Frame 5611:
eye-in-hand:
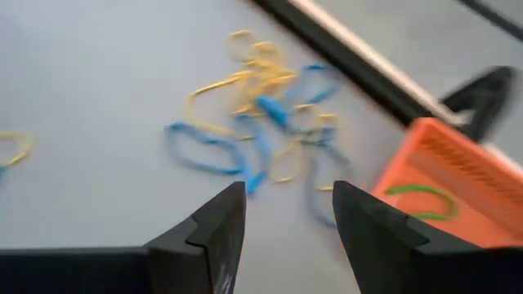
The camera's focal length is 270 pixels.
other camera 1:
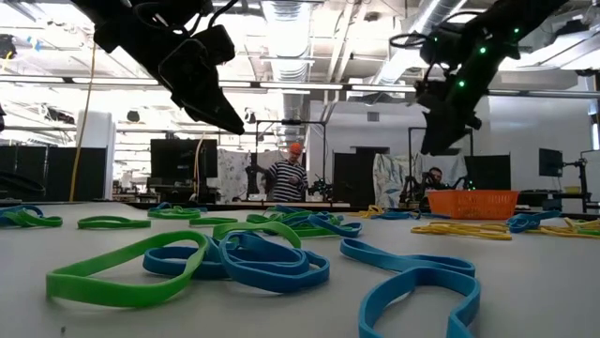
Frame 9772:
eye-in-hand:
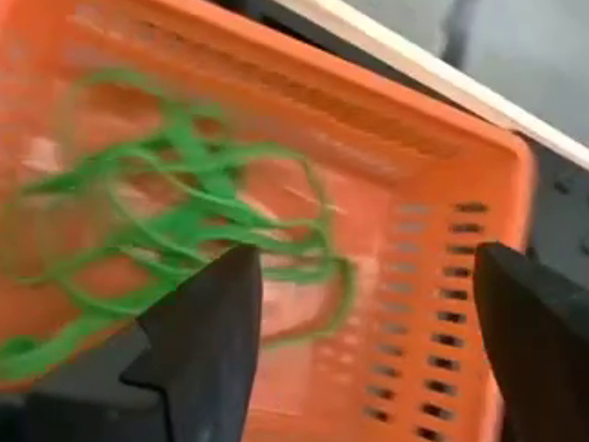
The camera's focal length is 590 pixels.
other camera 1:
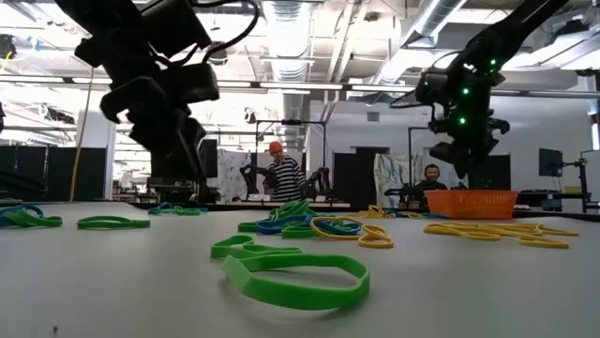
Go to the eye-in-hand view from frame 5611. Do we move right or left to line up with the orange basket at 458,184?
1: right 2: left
1: right
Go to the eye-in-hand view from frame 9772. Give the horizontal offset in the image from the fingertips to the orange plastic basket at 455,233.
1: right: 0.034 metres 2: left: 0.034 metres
1: right: 0.034 metres
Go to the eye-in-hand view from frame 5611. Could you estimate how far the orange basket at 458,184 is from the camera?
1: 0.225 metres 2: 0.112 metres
1: 0.225 metres
